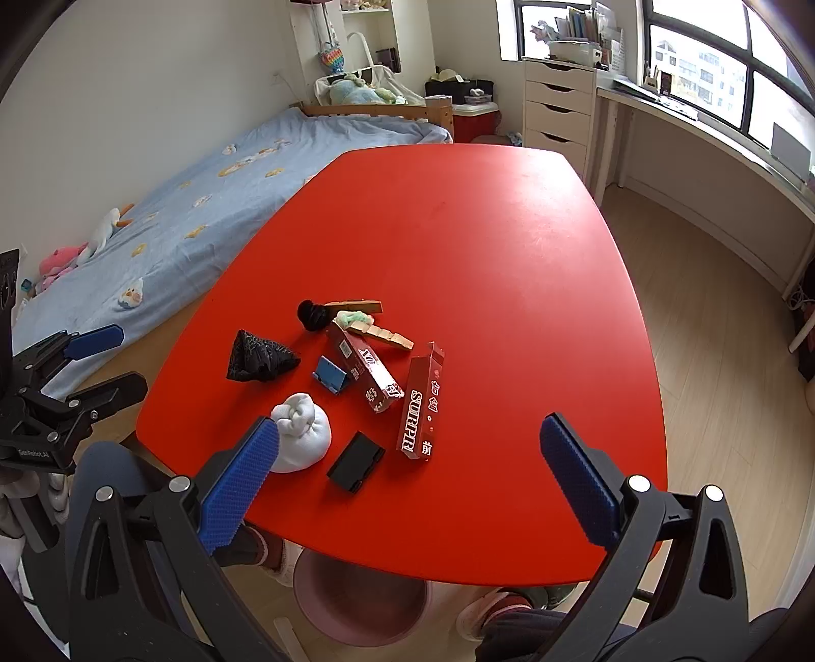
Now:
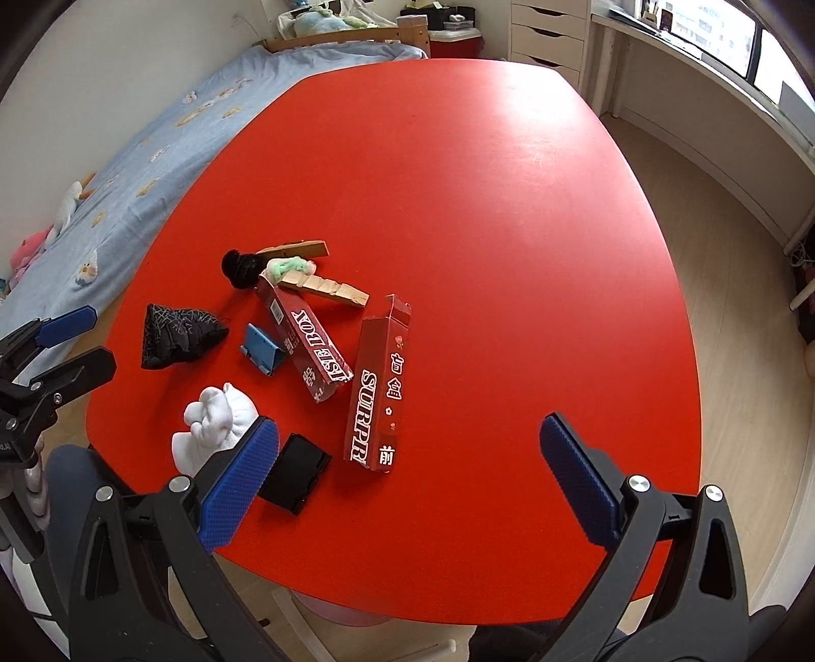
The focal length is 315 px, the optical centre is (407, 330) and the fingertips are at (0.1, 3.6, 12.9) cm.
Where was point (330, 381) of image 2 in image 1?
[388, 397]
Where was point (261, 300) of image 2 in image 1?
[330, 340]
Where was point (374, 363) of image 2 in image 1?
[420, 386]
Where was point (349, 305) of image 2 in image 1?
[400, 348]
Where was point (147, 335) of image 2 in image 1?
[236, 354]
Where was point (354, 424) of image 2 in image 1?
[405, 426]
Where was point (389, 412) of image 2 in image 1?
[429, 419]
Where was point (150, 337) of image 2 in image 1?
[239, 355]
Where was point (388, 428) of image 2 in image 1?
[428, 430]
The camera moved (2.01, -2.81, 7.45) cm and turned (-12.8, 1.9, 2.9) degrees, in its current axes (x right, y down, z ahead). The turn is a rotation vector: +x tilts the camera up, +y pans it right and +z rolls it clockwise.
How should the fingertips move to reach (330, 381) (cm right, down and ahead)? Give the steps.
Match in image 1: (388, 397)
Lens distortion: small
With the camera's turn undone = (388, 397) rotated by (12.8, -1.9, -2.9) degrees = (380, 327)
Parallax in y = 327 - 381 = -54 px
Pixels from centre = 327 - 330 = -3 px
Depth = (focal length · move down - pixels from centre · move ahead) / parallax = (315 · (-2.81) - (-3) · 7.45) / (-54) = (-885.15 - (-22.35)) / (-54) = -862.8 / (-54) = 16.0 cm
Right of the camera = (x - centre x) · depth / focal length = (330 - 407) · 16.0 / 315 = -3.9 cm
Down from the camera = (y - centre y) · depth / focal length = (381 - 330) · 16.0 / 315 = 2.6 cm
From the fingertips = (right, down, depth) - fingertips = (-3.9, 2.6, 16.0) - (0.1, 3.6, 12.9) = (-4.0, -1.0, 3.1) cm
Between the fingers? no
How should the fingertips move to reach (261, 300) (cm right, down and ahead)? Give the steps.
Match in image 1: (330, 340)
Lens distortion: too large to triangulate
Depth ≈ 19.4 cm
Right of the camera ≈ -9.7 cm
Down from the camera ≈ -2.0 cm
From the fingertips = (right, down, depth) - fingertips = (-9.7, -2.0, 19.4) - (0.1, 3.6, 12.9) = (-9.8, -5.6, 6.5) cm
Between the fingers? no
